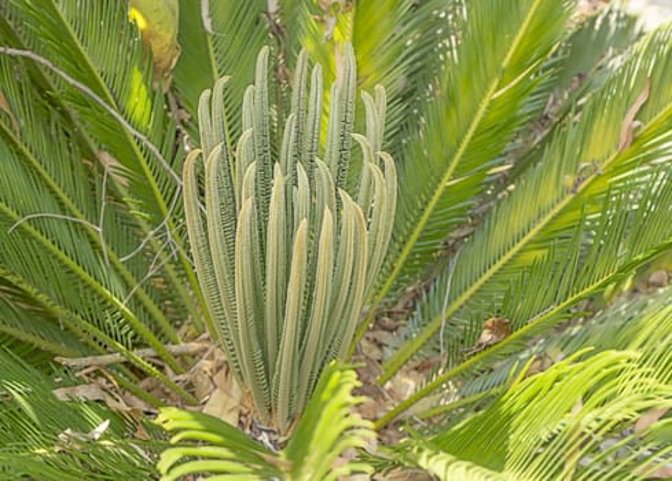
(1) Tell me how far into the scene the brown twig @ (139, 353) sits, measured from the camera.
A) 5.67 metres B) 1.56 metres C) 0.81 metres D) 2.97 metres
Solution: B)
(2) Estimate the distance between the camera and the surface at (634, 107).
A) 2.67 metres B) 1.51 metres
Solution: B)
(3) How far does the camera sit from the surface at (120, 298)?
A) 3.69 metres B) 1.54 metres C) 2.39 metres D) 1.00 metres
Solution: B)
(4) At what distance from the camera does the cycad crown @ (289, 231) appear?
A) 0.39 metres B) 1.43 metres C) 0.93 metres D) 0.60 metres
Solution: B)
